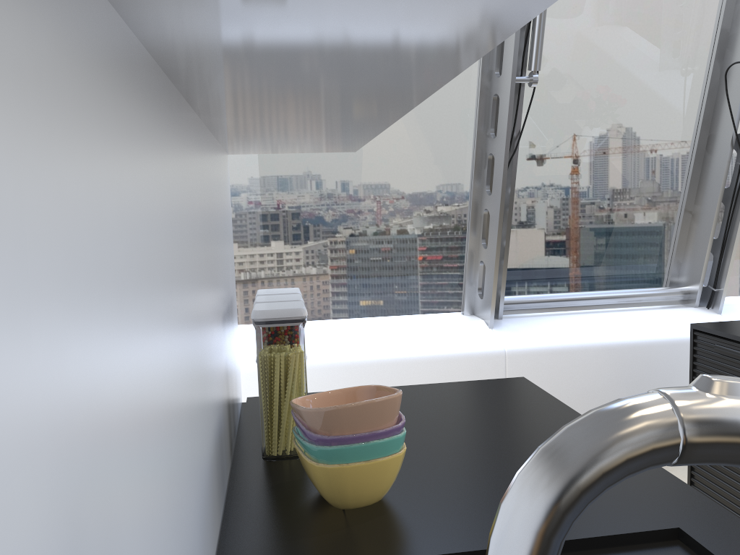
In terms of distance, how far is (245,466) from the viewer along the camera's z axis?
129 cm

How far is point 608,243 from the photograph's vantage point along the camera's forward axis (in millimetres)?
3724

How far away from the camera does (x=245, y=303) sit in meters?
3.53

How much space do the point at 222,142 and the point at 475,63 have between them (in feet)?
7.08

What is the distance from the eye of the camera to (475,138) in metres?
3.37

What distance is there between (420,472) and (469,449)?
0.51ft

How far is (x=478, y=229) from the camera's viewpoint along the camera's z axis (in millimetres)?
3538

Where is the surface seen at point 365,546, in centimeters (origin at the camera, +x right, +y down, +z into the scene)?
(-1, 41, 97)

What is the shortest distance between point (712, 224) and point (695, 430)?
3.71 m

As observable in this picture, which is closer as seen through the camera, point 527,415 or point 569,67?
point 527,415

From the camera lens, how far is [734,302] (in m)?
3.86

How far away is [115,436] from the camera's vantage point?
1.41ft

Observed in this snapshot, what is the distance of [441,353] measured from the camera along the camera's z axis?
10.6 feet

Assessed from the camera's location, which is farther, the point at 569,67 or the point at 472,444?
the point at 569,67

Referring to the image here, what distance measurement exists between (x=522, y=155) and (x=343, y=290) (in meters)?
1.22

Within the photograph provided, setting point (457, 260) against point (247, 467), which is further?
point (457, 260)

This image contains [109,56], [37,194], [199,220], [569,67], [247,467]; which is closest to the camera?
[37,194]

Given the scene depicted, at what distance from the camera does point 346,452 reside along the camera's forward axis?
3.38ft

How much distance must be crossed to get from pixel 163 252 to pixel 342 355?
2573mm

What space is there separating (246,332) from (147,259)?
2906 millimetres

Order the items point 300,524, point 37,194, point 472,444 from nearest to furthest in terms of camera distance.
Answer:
point 37,194
point 300,524
point 472,444

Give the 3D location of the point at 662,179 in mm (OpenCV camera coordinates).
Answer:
(1651, -553, 3619)

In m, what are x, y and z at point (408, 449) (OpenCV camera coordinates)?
(0.08, 0.36, 1.35)
